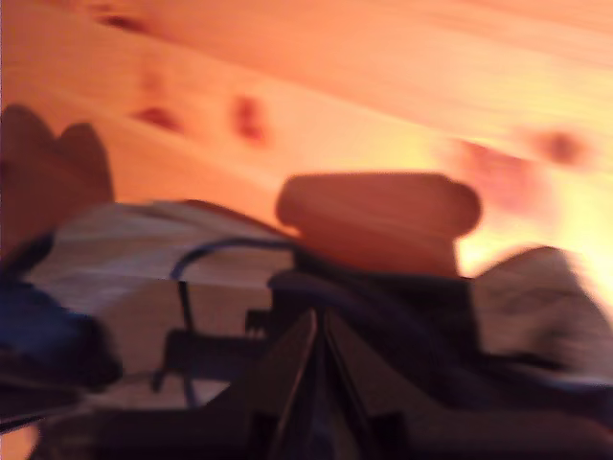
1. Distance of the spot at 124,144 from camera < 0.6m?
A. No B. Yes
B.
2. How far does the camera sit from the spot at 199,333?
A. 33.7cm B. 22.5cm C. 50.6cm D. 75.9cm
B.
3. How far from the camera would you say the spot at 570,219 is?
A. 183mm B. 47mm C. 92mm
A.
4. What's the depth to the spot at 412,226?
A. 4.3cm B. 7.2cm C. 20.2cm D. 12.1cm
C.
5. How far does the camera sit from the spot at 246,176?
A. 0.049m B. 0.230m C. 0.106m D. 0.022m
B.
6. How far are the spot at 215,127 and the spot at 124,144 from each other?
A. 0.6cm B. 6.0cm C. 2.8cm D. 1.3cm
B.
